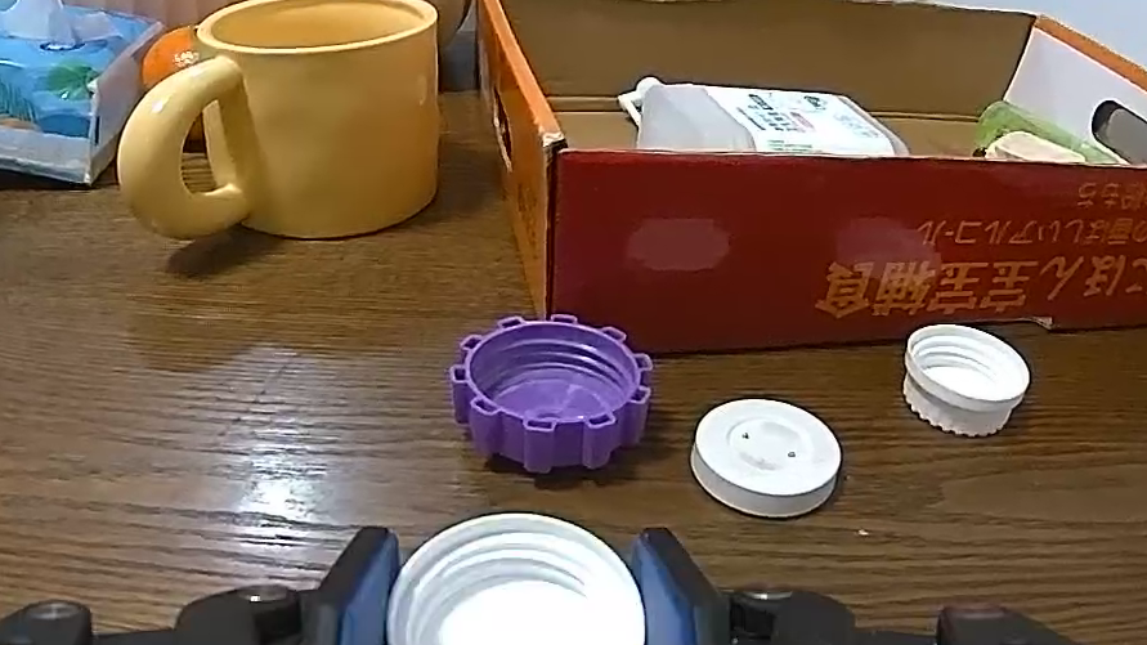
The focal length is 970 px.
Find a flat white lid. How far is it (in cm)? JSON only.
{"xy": [764, 458], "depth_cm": 25.2}
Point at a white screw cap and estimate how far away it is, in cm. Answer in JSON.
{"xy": [516, 623], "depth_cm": 13.6}
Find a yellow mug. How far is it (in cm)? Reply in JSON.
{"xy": [317, 128], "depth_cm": 34.3}
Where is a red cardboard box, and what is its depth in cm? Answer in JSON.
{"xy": [908, 256], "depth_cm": 29.4}
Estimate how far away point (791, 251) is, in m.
0.288
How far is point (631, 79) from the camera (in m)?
0.489
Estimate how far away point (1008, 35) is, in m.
0.496
